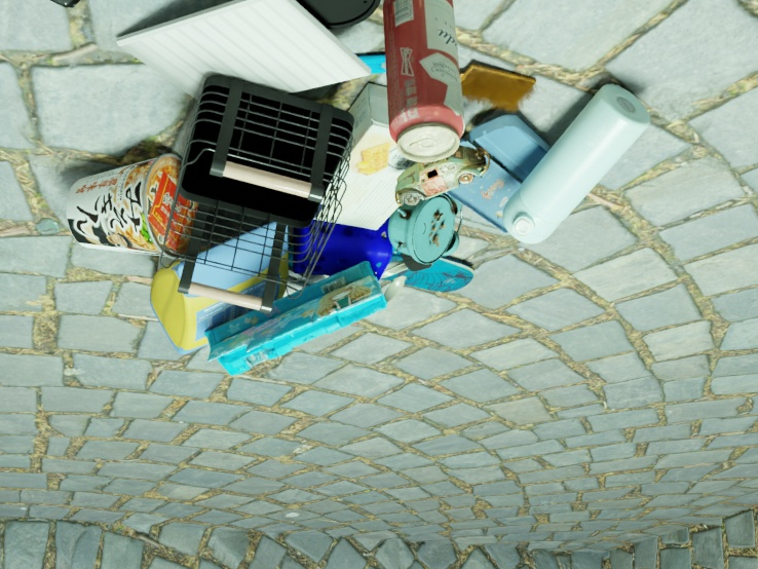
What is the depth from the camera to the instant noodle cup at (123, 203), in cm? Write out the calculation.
Edges: (65, 206), (196, 205)
Physical size parallel to the image plane ≈ 15.5 cm
Apparent size = √((196 − 65)² + (206 − 205)²) = 131 px
Focal length ≈ 940 px
Distance = focal length × physical size / apparent size = 940 × 15.5 / 131 = 111.2 cm
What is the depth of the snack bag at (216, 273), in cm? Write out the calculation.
Edges: (152, 307), (288, 245)
Physical size parallel to the image plane ≈ 19.0 cm
Apparent size = √((288 − 152)² + (307 − 245)²) = 149 px
Distance = focal length × physical size / apparent size = 940 × 19.0 / 149 = 119.9 cm
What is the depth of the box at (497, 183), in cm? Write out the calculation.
Edges: (520, 116), (471, 209)
Physical size parallel to the image plane ≈ 12.5 cm
Apparent size = √((520 − 471)² + (209 − 116)²) = 105 px
Distance = focal length × physical size / apparent size = 940 × 12.5 / 105 = 111.9 cm
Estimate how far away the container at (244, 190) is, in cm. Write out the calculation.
Edges: (280, 91), (220, 301)
Physical size parallel to the image plane ≈ 23.2 cm
Apparent size = √((280 − 220)² + (301 − 91)²) = 218 px
Distance = focal length × physical size / apparent size = 940 × 23.2 / 218 = 100.0 cm
